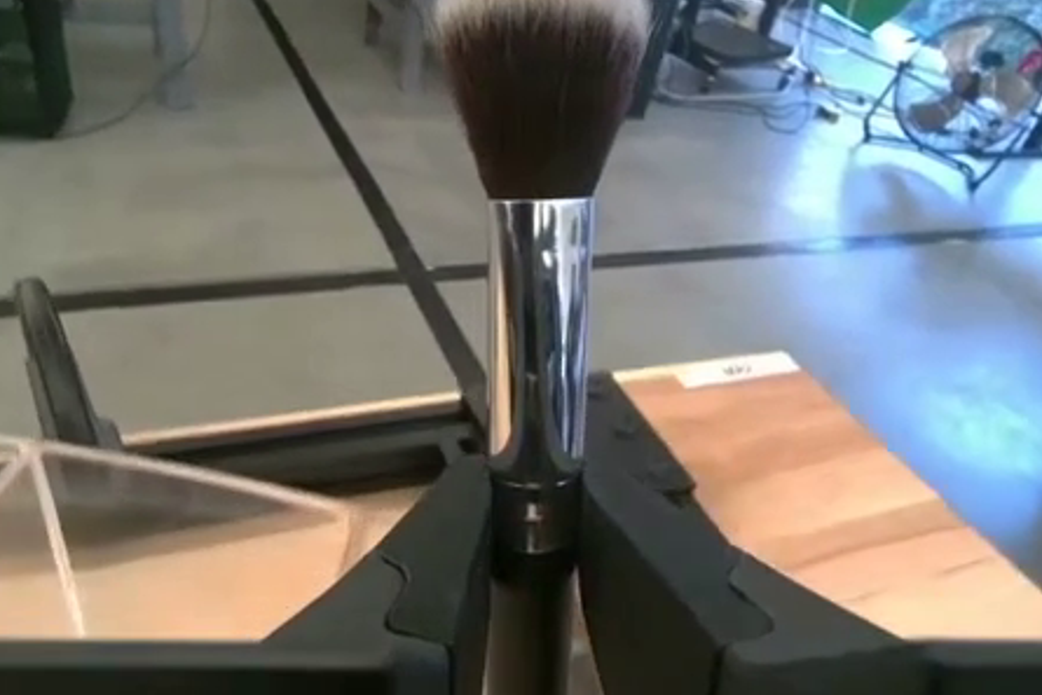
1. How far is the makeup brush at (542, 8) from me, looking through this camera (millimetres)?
81 millimetres or so.
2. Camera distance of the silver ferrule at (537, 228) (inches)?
The silver ferrule at (537, 228) sits about 3.5 inches away.
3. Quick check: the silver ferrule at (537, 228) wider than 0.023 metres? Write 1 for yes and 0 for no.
0
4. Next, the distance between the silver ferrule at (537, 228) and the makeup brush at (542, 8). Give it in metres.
That's roughly 0.024 metres.
